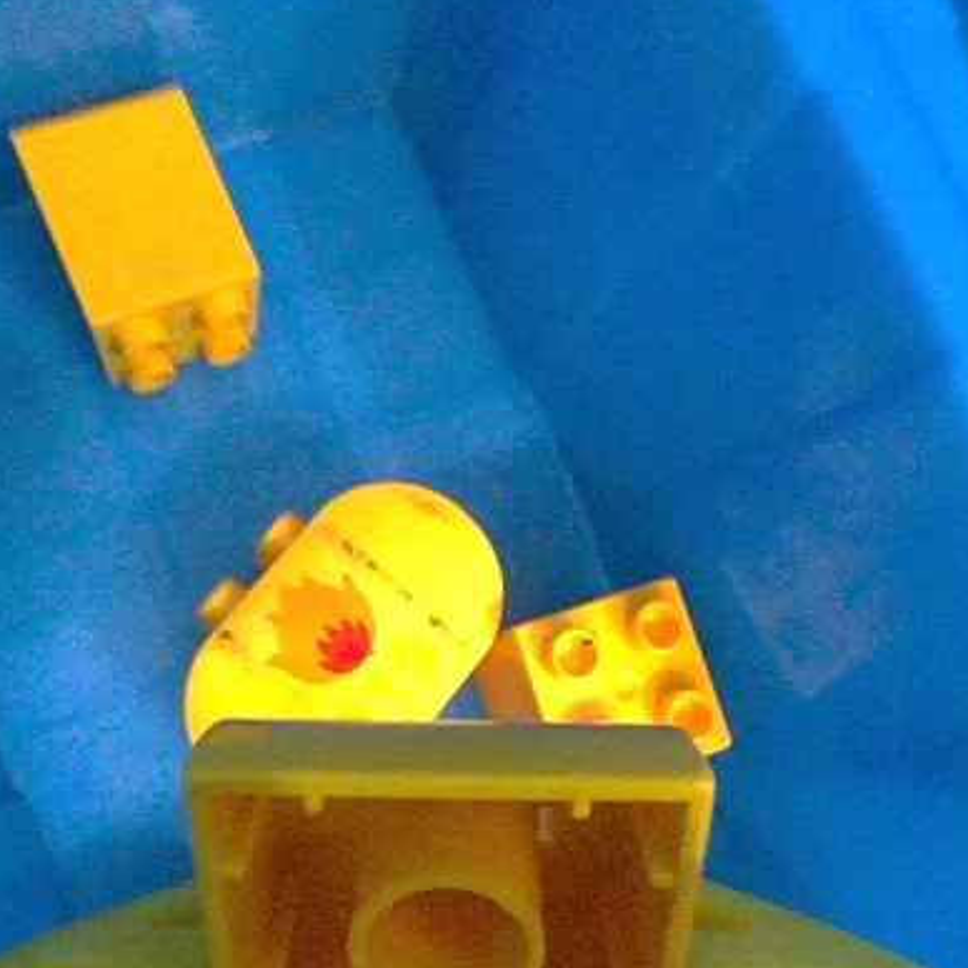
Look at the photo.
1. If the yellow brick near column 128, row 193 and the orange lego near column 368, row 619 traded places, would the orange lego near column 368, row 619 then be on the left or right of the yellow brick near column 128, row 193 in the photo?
left
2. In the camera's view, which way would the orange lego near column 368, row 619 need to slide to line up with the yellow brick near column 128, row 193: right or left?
left
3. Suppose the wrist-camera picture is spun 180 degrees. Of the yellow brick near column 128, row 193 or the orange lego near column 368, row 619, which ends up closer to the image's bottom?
the yellow brick
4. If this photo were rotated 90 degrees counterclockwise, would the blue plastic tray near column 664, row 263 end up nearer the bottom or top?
top
